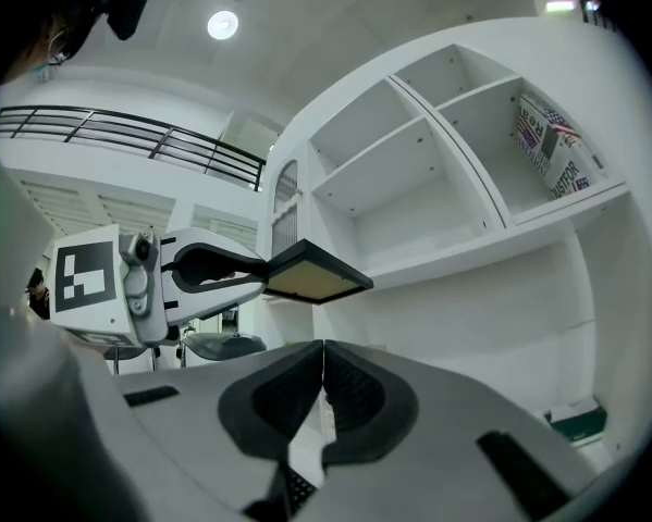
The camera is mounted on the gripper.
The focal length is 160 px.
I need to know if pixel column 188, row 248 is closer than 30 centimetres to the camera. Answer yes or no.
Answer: Yes
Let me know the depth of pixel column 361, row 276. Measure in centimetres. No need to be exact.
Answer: Looks like 22 centimetres.
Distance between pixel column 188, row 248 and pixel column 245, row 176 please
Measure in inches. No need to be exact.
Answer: The distance is about 109 inches.
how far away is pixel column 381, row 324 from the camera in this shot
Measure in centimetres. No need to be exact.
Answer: Looks like 55 centimetres.
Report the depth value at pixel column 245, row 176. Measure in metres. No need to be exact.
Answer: It's roughly 2.29 metres from the lens.
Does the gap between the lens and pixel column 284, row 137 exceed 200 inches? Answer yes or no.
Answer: No
